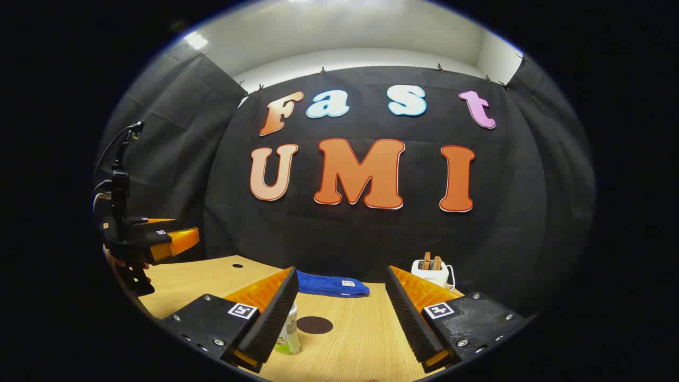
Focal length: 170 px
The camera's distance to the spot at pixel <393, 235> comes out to 589 mm.
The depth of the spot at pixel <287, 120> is 789 mm.
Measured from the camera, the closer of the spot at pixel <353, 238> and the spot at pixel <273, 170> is the spot at pixel <353, 238>.
